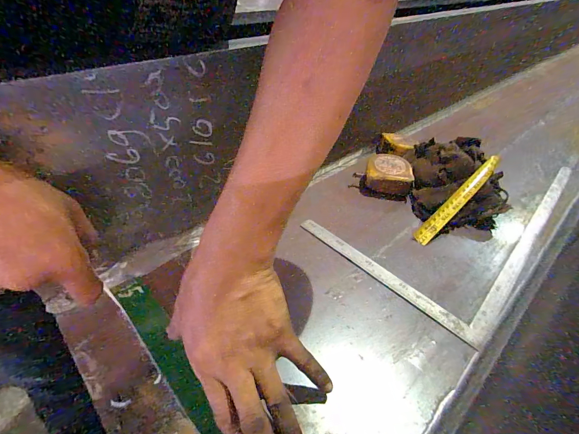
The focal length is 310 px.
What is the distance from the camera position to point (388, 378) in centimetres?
30.6

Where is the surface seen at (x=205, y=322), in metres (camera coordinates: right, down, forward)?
(-0.064, 0.081, 0.244)

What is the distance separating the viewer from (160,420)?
10.50 inches

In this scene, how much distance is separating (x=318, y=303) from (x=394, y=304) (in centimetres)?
8.9

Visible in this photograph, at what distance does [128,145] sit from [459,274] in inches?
15.93

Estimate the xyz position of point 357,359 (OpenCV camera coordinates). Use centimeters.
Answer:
(7.3, 15.2, 32.5)

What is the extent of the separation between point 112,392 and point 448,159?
530 mm

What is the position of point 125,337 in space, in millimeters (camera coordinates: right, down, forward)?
(-161, 119, 319)

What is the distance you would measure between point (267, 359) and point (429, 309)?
0.20m

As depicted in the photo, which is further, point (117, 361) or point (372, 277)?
point (372, 277)

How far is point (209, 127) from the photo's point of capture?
349 mm

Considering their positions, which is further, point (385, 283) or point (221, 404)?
point (385, 283)

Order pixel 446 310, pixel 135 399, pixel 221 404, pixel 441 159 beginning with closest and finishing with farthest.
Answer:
1. pixel 221 404
2. pixel 135 399
3. pixel 446 310
4. pixel 441 159

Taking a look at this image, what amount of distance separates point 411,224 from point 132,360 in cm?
37.7

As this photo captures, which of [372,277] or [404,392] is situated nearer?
[404,392]

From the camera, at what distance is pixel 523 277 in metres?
0.36

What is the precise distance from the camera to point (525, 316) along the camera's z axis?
322 millimetres

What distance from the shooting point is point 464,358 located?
306 mm

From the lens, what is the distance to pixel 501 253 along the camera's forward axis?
16.14 inches

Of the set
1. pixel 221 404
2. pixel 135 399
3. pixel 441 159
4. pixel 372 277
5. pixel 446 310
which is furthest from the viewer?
pixel 441 159

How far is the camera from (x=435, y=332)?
329mm

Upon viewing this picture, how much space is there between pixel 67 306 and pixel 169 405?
157 mm

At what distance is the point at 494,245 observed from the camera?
1.383ft
